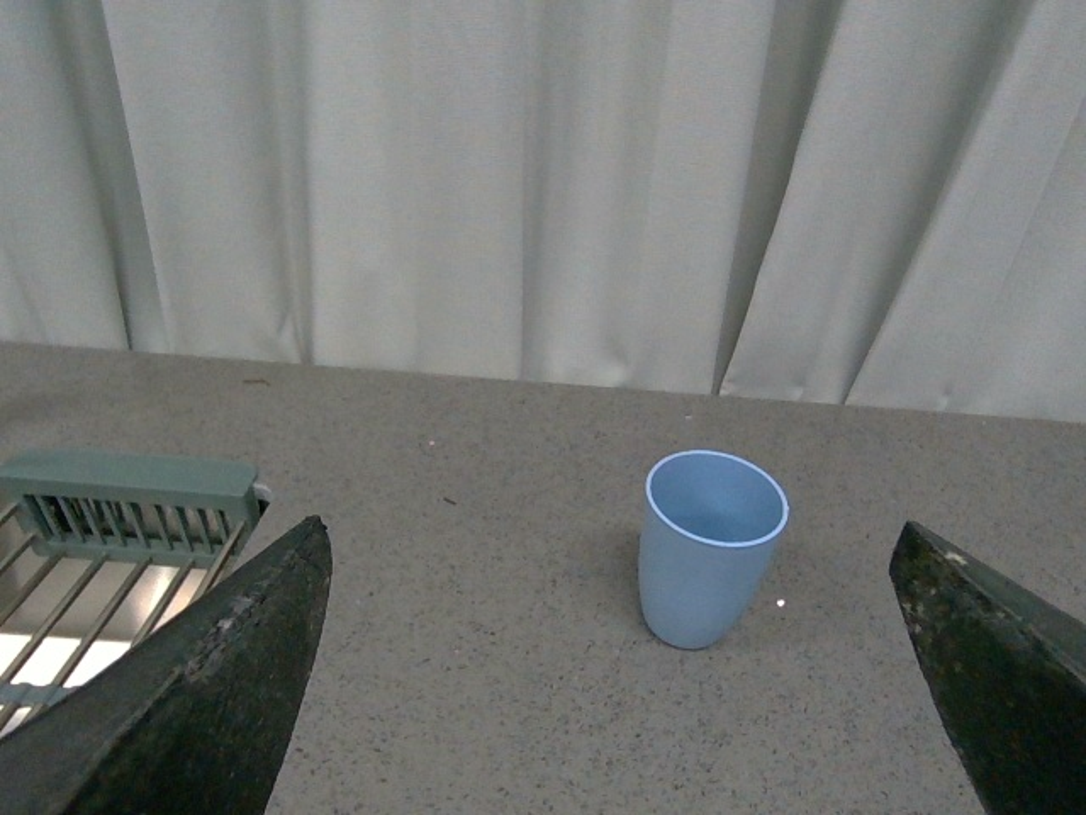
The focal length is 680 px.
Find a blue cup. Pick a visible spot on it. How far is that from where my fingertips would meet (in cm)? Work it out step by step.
Where the fingertips would meet: at (600, 561), depth ≈ 10.2 cm
Blue cup: at (718, 510), depth ≈ 41.6 cm
Ahead = object depth - fingertip depth = 41.6 - 10.2 = 31.4 cm
Right of the fingertips ≈ 10.0 cm
Down from the fingertips ≈ 3.5 cm
Total distance = √(ahead² + right² + down²) = √(31.4² + 10.0² + 3.5²) = 33.1 cm
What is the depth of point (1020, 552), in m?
0.506
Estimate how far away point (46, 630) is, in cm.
43.7
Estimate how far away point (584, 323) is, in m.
0.624
